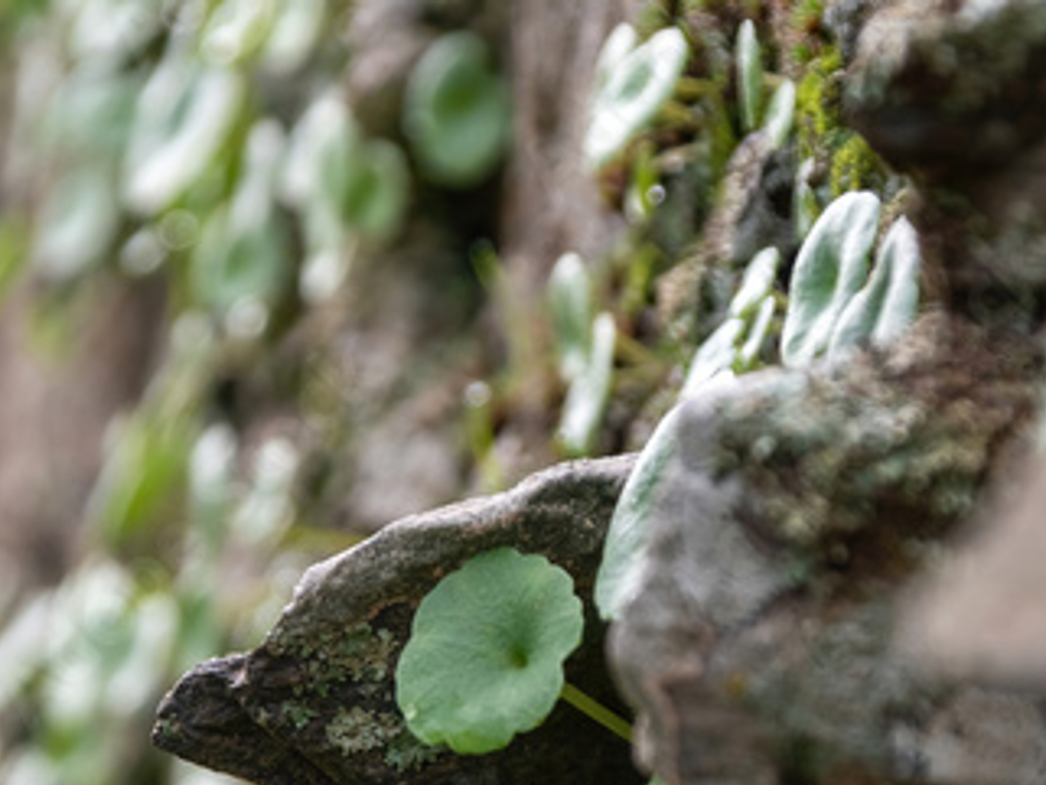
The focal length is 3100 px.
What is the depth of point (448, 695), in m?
0.59
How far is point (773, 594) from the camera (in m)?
0.51
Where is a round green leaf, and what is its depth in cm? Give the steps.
Pixel: (490, 653)
Opposite edges: (428, 741), (549, 561)
Size in pixels = sqrt((549 - 428)**2 + (741 - 561)**2) = 217 px
Real size ~ 4.1 cm
Distance = focal length * real size / size in pixels = 3100 * 4.1 / 217 = 58.6 cm
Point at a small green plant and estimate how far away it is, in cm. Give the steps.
Pixel: (578, 353)
Opposite edges: (571, 255), (588, 454)
Size in pixels = sqrt((588 - 571)**2 + (454 - 255)**2) = 200 px
Real size ~ 5.2 cm
Distance = focal length * real size / size in pixels = 3100 * 5.2 / 200 = 80.6 cm
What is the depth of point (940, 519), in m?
0.52
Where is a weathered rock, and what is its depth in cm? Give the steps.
Pixel: (356, 711)
Opposite edges: (161, 705), (610, 685)
Size in pixels = sqrt((610 - 161)**2 + (705 - 685)**2) = 449 px
Real size ~ 8.9 cm
Distance = focal length * real size / size in pixels = 3100 * 8.9 / 449 = 61.4 cm
